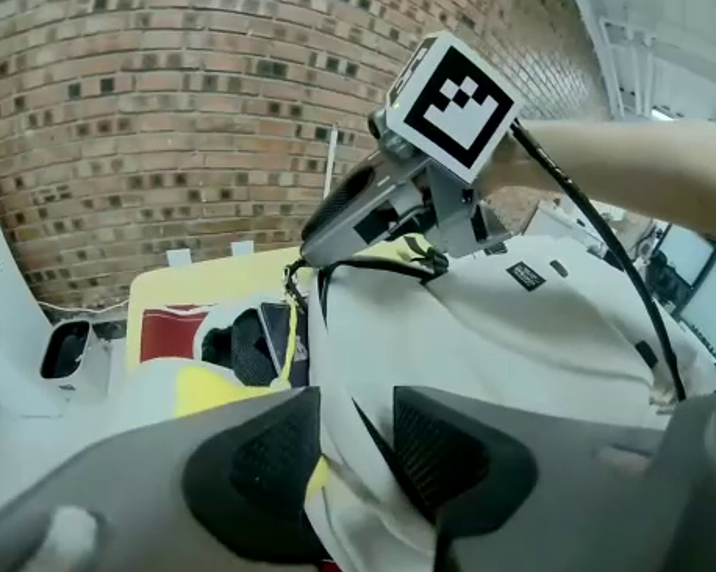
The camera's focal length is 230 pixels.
Give me the depth of the spot at pixel x=452, y=308. Answer in a sentence.
The spot at pixel x=452, y=308 sits about 25.7 cm away.

Measure the spot at pixel x=135, y=275 to the spot at pixel x=197, y=153, straight line. Tell me briefly.
Around 53.1 cm.

Tell me the distance between the camera and the spot at pixel x=149, y=327. Answer in a sentence.
The depth is 17.1 cm.

Need depth of the spot at pixel x=169, y=164 from the camera. Answer in a sentence.
That's 55.7 cm.

distance from camera to the spot at pixel x=496, y=169? Tell me briefly.
About 15.9 cm from the camera.

Give an estimate of the distance between the spot at pixel x=452, y=308 and the spot at pixel x=169, y=164. Tell me briefly.
Straight line: 84.9 cm.

what depth is the spot at pixel x=135, y=275 at
Tell me briefly.
70.1 cm or so.

Between the spot at pixel x=519, y=241 and the spot at pixel x=197, y=153, which is further from where the shot was taken? Answer in a sentence.
The spot at pixel x=197, y=153, it's more distant.

